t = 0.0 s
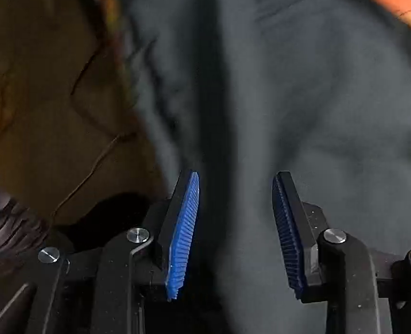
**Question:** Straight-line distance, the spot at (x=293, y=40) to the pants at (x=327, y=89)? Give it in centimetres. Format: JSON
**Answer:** {"answer_cm": 4.9}

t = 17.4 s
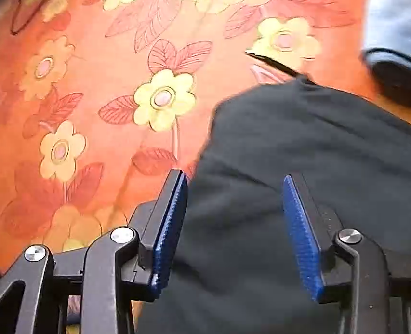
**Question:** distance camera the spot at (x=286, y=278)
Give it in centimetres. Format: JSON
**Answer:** {"answer_cm": 18.8}

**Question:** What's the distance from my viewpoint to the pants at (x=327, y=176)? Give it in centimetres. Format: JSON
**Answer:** {"answer_cm": 19.8}

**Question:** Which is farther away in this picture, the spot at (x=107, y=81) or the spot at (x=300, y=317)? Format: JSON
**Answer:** {"answer": "spot at (x=107, y=81)"}

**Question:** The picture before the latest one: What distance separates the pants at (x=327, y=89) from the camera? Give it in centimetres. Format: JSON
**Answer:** {"answer_cm": 19.1}

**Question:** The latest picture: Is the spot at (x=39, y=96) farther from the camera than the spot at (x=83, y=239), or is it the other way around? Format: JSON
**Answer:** {"answer": "spot at (x=39, y=96)"}

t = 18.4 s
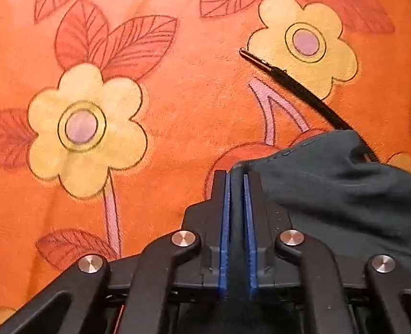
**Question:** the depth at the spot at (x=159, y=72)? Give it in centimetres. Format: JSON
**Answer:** {"answer_cm": 14.6}

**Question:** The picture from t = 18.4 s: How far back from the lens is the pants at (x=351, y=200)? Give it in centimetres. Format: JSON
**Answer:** {"answer_cm": 12.1}

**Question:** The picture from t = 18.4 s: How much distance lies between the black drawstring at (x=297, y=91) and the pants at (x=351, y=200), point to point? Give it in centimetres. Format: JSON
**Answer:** {"answer_cm": 6.5}

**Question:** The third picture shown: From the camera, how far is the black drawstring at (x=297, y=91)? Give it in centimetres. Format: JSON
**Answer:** {"answer_cm": 15.2}

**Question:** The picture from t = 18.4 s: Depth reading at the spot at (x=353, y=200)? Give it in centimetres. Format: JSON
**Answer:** {"answer_cm": 12.1}

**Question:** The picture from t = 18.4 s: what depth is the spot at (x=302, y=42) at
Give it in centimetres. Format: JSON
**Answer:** {"answer_cm": 15.3}

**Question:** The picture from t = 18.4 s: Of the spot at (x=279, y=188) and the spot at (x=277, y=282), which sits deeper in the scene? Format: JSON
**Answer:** {"answer": "spot at (x=279, y=188)"}

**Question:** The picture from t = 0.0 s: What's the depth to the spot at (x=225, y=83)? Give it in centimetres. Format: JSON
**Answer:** {"answer_cm": 19.8}

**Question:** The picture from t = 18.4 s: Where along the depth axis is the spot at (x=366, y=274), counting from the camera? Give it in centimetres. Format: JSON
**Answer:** {"answer_cm": 6.6}

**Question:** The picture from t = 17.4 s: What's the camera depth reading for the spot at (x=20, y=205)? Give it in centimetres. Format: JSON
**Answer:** {"answer_cm": 30.7}

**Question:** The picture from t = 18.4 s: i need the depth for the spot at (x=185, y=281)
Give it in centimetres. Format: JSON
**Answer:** {"answer_cm": 6.9}

